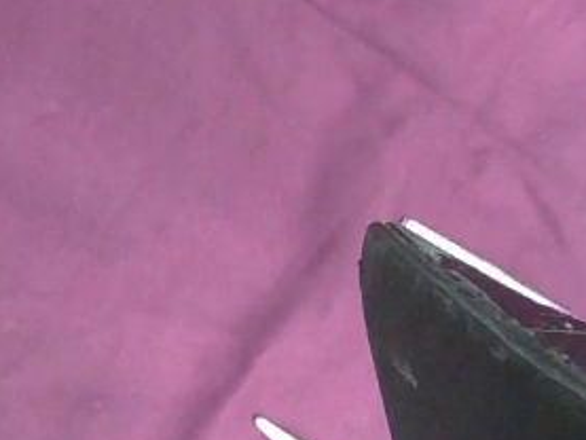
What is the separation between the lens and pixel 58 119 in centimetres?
24.0

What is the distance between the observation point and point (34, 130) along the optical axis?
0.239 meters

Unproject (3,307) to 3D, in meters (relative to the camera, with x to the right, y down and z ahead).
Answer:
(-0.080, 0.025, 0.246)

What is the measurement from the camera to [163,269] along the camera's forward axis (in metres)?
0.253

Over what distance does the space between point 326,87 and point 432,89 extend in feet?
0.094

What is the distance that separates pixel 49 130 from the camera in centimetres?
24.0

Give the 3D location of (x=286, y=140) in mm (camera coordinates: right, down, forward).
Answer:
(-3, -22, 253)

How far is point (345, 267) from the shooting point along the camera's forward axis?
0.861 ft

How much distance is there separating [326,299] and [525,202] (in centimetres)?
6.0

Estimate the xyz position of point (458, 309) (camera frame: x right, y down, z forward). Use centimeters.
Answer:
(1.9, 1.0, 11.7)

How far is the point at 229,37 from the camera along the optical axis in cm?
24.5

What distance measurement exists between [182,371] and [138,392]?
0.014 m

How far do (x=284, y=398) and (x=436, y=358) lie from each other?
0.148 meters

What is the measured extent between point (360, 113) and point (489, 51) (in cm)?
3.8

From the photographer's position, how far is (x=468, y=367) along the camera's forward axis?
0.376 ft

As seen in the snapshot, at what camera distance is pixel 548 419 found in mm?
97

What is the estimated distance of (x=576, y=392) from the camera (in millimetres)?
91

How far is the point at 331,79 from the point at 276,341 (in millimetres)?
74
